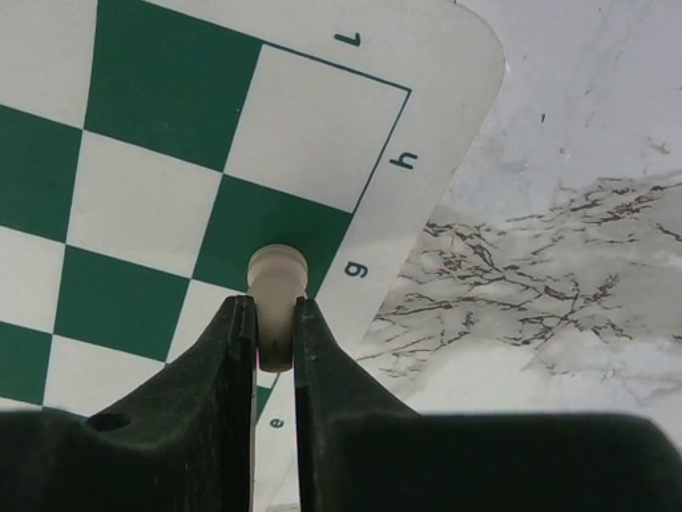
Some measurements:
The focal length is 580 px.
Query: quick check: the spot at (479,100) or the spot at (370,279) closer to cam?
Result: the spot at (479,100)
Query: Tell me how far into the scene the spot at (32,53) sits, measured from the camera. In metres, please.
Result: 0.129 m
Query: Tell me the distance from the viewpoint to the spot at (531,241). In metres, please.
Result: 0.171 m
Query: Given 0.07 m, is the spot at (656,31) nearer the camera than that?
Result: no
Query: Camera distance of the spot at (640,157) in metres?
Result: 0.157 m
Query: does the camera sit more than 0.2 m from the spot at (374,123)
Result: no
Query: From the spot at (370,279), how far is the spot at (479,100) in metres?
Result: 0.060 m
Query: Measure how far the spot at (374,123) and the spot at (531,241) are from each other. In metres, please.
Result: 0.060 m
